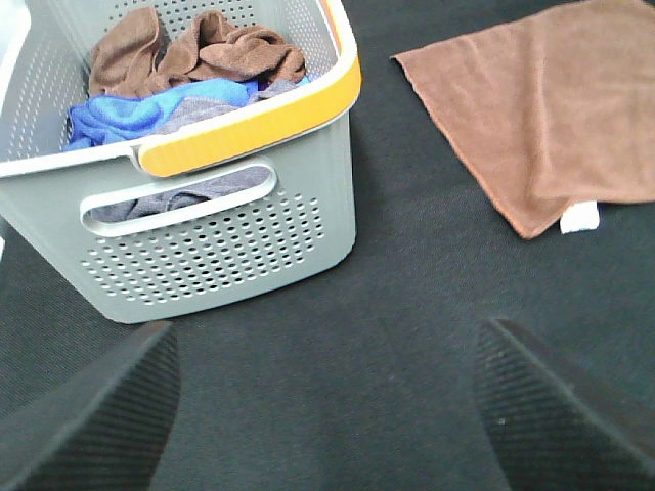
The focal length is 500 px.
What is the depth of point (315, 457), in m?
0.343
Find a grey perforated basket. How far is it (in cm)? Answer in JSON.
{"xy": [232, 248], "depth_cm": 36.7}
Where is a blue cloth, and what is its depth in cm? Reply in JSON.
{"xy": [105, 120], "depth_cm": 47.2}
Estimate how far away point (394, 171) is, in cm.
51.1
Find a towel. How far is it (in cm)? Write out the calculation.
Location: (212, 48)
Edge pixels: (92, 52), (300, 52)
Span in the image = 300 - 92 = 208 px
Actual span ~ 22.4 cm
Depth = focal length * actual span / span in the image = 500 * 22.4 / 208 = 53.8 cm
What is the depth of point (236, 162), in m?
0.303
